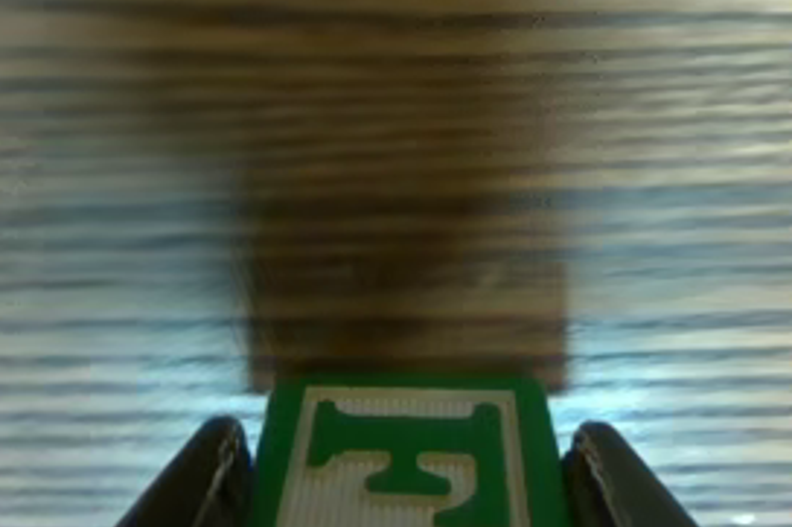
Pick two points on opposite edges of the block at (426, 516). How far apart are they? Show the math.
Real size ≈ 2.8 cm
Opposite edges: (251, 516), (566, 516)
Apparent size = 566 − 251 = 315 px
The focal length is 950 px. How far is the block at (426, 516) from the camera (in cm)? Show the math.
Depth = focal length × real size / apparent size = 950 × 2.8 / 315 = 8.4 cm
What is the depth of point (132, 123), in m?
0.096
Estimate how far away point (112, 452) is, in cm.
10.9
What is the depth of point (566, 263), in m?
0.102
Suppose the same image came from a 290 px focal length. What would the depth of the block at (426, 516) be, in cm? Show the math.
Depth = focal length × real size / apparent size = 290 × 2.8 / 315 = 2.6 cm
